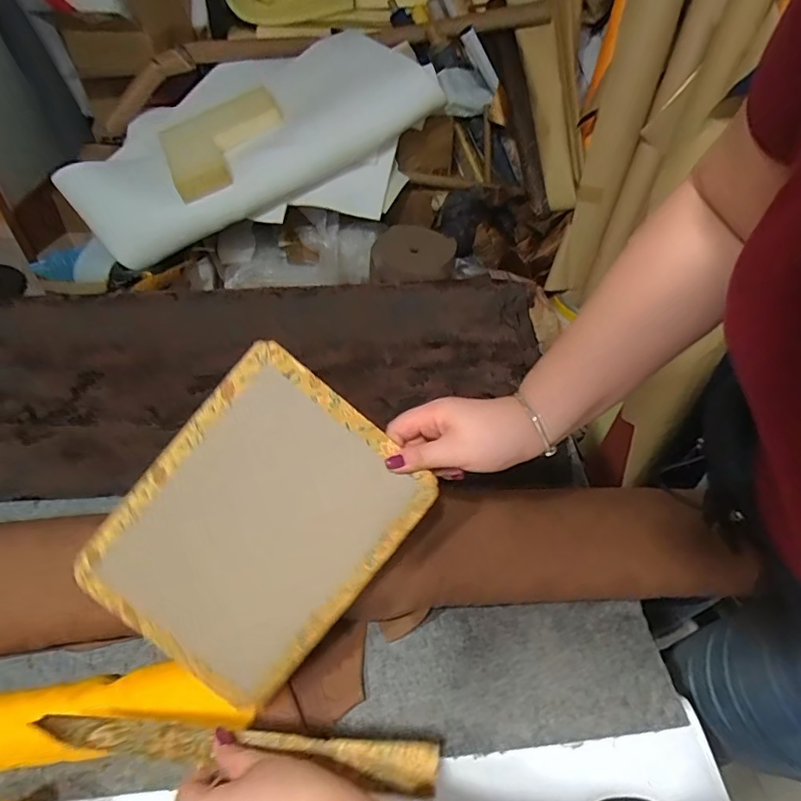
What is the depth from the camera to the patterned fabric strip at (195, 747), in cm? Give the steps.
Edge pixels: (38, 726), (439, 770)
Real size parallel to the image plane ~ 30.8 cm
Size in the image = sqrt((439 - 38)**2 + (770 - 726)**2) = 403 px
Focal length ~ 510 px
Distance = focal length * real size / size in the image = 510 * 30.8 / 403 = 39.0 cm
